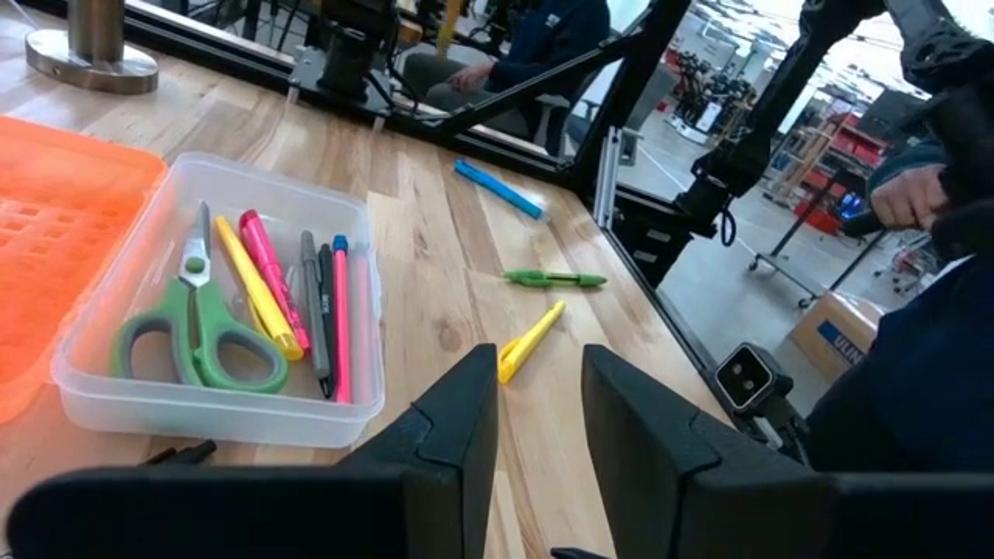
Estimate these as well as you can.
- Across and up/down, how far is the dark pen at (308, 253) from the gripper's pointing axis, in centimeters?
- To line the gripper up with the dark pen at (308, 253) in its own frame, it should move 14.9 cm to the left and 4.7 cm down.
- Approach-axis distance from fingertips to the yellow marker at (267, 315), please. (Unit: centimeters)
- About 16.7 cm.
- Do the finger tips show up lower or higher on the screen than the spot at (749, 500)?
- In the picture, the finger tips appear higher than the spot at (749, 500).
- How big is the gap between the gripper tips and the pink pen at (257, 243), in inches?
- 11.4 in in a straight line.
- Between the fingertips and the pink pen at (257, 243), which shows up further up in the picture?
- In the picture, the pink pen at (257, 243) appears further up.
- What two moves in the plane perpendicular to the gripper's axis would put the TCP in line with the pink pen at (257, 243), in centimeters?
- The alignment correction needed for the pink pen at (257, 243) in the tool frame is 17.4 cm to the left and 3.3 cm down.
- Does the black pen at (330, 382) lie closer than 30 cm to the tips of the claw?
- yes
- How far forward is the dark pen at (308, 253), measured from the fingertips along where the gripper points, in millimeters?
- The dark pen at (308, 253): 250 mm.
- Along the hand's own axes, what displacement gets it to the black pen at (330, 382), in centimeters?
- In the end effector's own frame, reaching the black pen at (330, 382) takes a move of 10.4 cm to the left, 8.9 cm down and 14.3 cm forward.
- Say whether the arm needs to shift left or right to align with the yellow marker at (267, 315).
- From what I can see, left.
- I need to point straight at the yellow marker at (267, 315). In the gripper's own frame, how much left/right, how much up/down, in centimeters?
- Shift 14.4 cm to the left and 6.0 cm down.
